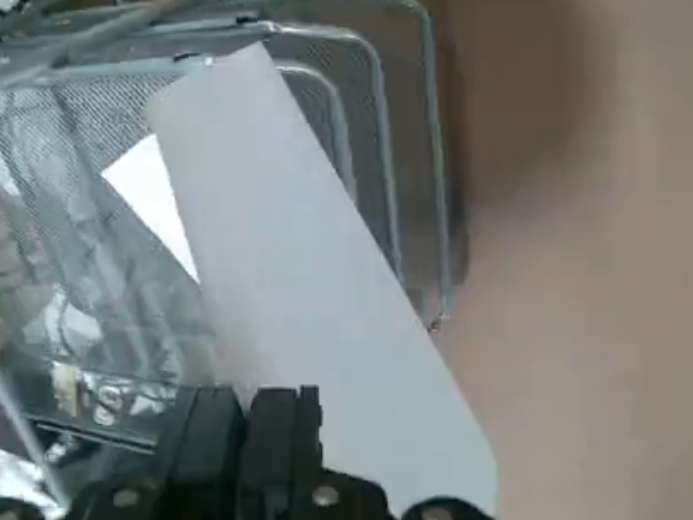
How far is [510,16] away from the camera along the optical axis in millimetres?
400

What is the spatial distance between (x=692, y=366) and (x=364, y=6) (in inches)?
13.88

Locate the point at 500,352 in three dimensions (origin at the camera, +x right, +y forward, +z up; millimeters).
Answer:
(124, 560, -75)

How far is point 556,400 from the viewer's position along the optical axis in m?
0.570

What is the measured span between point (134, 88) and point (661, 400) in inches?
17.83

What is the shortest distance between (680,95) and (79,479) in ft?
2.575

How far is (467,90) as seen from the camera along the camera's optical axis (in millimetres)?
436

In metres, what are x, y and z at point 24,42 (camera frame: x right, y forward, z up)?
(-0.180, 0.349, 0.122)

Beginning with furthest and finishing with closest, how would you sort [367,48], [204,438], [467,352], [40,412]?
1. [467,352]
2. [40,412]
3. [367,48]
4. [204,438]

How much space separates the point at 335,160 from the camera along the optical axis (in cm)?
31.3

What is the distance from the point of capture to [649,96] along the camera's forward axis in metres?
0.404

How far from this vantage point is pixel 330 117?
300 mm

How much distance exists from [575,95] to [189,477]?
0.369m

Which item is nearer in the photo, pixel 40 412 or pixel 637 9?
pixel 637 9

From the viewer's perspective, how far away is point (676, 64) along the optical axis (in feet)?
1.275

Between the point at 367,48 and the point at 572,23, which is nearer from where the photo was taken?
the point at 367,48

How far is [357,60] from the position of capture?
33.3 centimetres

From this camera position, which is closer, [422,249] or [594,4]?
[594,4]

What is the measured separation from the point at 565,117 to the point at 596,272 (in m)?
0.121

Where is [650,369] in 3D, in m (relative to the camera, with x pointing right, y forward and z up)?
(0.227, 0.522, -0.081)

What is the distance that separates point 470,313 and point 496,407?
105mm

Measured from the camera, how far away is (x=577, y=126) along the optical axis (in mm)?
428

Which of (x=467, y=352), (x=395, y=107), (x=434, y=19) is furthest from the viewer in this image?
(x=467, y=352)
